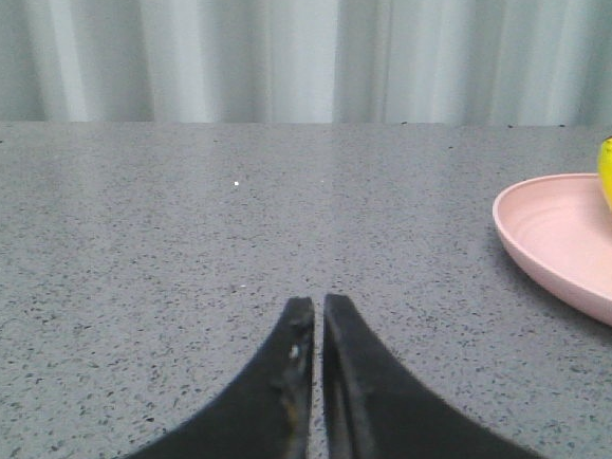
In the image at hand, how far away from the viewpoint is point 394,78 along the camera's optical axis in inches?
25.03

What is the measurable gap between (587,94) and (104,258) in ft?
1.915

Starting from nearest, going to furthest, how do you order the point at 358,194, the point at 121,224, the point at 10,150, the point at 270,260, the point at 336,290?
the point at 336,290
the point at 270,260
the point at 121,224
the point at 358,194
the point at 10,150

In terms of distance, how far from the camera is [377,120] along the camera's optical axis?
0.660 meters

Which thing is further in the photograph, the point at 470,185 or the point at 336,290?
the point at 470,185

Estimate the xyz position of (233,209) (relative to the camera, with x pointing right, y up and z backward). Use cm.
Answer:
(-5.6, 1.5, -40.2)

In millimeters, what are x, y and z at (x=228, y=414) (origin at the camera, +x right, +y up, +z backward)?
(-10, -23, -67)

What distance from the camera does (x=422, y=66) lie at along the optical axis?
0.619 m

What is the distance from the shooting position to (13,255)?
334 mm

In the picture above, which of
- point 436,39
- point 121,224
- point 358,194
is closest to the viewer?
point 121,224

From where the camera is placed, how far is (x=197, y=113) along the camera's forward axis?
0.641 meters

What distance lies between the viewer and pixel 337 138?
58.6 centimetres

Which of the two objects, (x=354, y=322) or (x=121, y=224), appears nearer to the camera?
(x=354, y=322)

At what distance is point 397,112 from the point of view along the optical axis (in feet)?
2.141

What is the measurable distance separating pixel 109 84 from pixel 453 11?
1.355 ft

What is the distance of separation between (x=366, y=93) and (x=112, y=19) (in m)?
0.309

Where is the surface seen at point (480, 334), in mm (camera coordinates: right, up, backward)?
(88, -53, -263)

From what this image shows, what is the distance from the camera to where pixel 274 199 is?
0.423 m

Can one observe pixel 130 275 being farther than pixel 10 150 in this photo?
No

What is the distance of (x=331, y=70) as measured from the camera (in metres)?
0.611

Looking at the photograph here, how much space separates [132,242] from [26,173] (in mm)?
186

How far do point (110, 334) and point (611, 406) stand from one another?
0.751ft

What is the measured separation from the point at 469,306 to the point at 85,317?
0.669 ft
